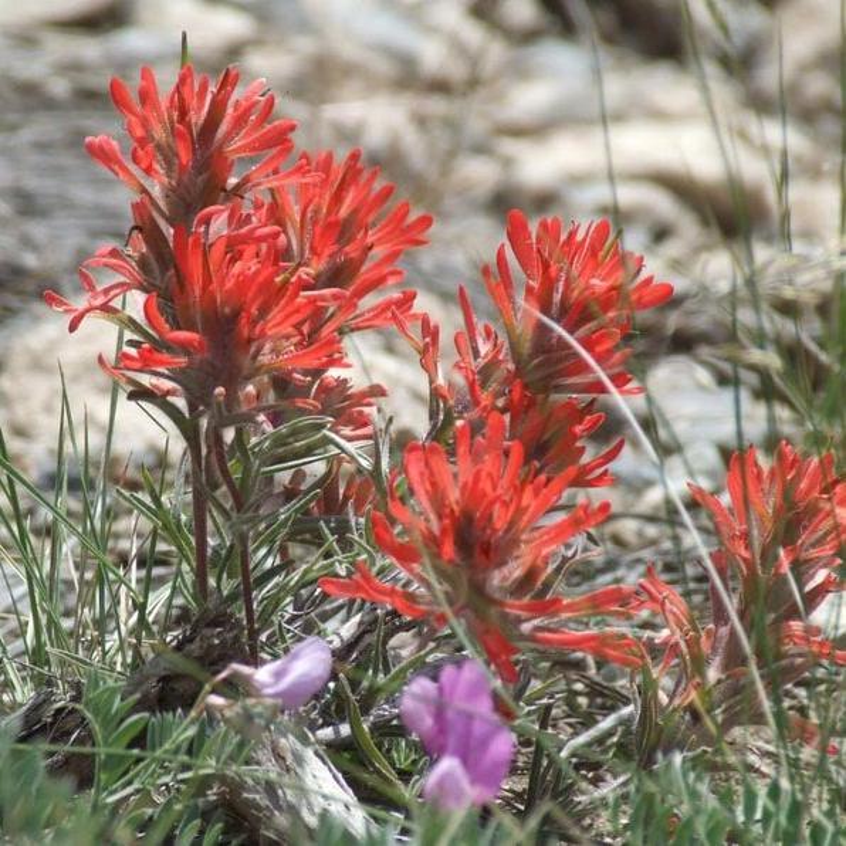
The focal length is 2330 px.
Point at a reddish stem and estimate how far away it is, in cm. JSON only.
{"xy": [199, 515], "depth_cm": 51.9}
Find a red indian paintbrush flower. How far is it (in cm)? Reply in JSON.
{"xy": [487, 548], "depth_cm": 47.3}
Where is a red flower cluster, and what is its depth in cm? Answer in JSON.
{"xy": [513, 454], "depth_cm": 46.5}
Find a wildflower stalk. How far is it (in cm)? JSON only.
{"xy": [691, 531], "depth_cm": 50.5}
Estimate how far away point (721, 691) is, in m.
0.522
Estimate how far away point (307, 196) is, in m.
0.535
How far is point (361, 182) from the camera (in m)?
0.540
